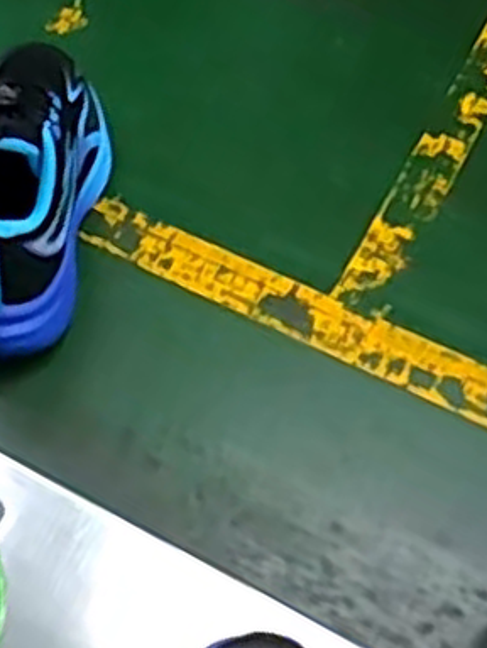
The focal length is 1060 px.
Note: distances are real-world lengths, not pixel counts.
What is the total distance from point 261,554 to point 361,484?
0.217 ft

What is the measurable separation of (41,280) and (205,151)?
190 mm

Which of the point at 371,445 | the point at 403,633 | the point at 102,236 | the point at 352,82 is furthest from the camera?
the point at 352,82

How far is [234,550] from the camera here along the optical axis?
1.866ft

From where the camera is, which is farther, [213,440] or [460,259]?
[460,259]

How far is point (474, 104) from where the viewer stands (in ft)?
2.52

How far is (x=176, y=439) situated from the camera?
59.6 centimetres

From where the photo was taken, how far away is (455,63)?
2.605ft

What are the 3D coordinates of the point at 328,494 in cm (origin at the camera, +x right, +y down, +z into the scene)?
(4.5, 9.0, 58.6)

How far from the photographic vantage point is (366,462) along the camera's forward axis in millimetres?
597

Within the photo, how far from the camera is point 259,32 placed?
2.648 feet

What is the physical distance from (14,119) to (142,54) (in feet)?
0.74

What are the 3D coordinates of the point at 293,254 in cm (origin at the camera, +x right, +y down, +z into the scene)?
(3.2, -4.5, 68.5)

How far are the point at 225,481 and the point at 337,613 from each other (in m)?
0.09

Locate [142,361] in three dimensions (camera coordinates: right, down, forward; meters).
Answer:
(-0.058, 0.021, 0.620)

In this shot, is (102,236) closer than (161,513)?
No

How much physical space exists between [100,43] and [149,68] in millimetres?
45

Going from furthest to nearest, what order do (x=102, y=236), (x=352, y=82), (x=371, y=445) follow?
(x=352, y=82) → (x=102, y=236) → (x=371, y=445)

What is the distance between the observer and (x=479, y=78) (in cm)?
78.4

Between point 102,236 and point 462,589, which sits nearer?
point 462,589

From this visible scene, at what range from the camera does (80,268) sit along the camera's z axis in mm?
655

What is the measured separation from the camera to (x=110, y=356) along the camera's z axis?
62.1cm
